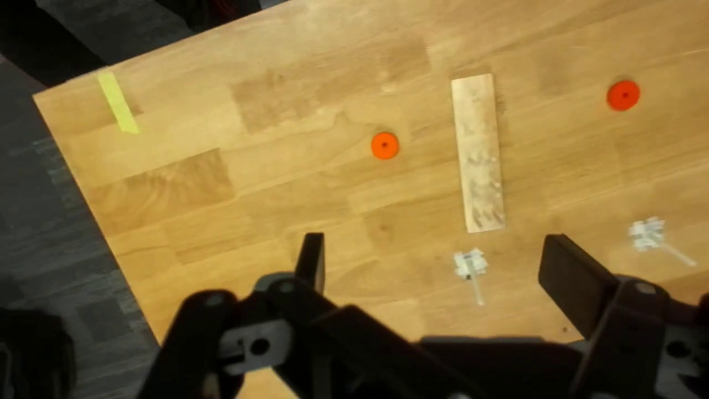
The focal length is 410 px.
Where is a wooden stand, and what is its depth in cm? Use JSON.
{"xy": [477, 127], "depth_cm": 54.7}
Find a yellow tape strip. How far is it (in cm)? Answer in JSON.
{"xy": [118, 104], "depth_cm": 57.7}
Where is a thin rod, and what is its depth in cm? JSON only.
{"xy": [477, 291], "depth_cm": 62.2}
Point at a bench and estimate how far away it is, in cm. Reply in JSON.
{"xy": [277, 194], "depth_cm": 60.0}
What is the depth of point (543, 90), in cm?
54.1
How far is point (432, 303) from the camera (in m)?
0.64
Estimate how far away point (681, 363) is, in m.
0.11
